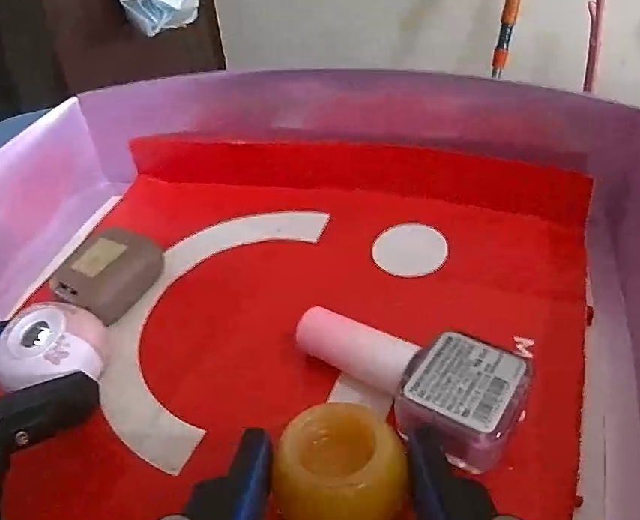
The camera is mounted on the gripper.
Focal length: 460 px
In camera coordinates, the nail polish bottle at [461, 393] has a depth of 11.9 centimetres.
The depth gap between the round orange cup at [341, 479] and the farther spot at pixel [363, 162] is 12.4 centimetres.
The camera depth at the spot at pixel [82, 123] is 26.0 centimetres.
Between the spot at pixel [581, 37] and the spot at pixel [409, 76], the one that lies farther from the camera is the spot at pixel [581, 37].
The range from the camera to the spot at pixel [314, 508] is 9.4 centimetres.
